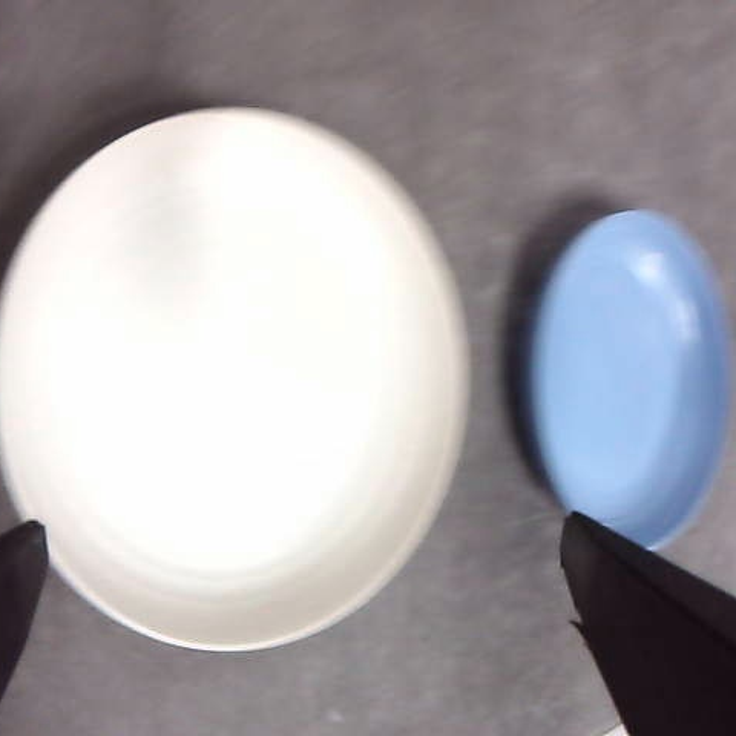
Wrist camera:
the white plate at column 229, row 368 side relative to gripper (left/right): Left
lateral correction for the blue plate at column 630, row 364: Right
